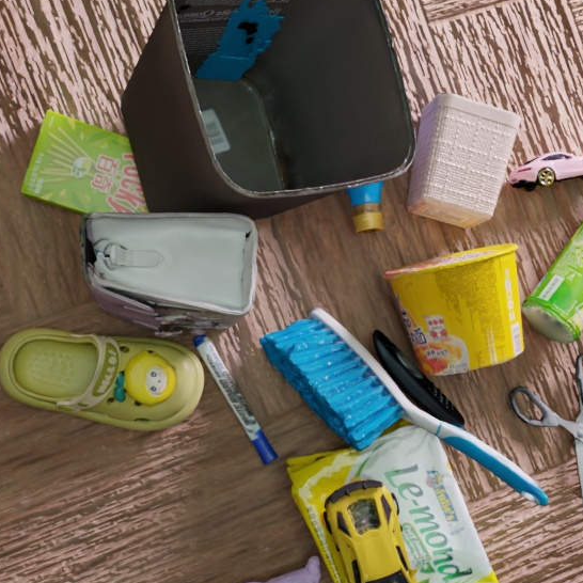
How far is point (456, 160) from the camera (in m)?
0.970
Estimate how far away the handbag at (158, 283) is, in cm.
88.4
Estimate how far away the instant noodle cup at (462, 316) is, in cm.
99.4
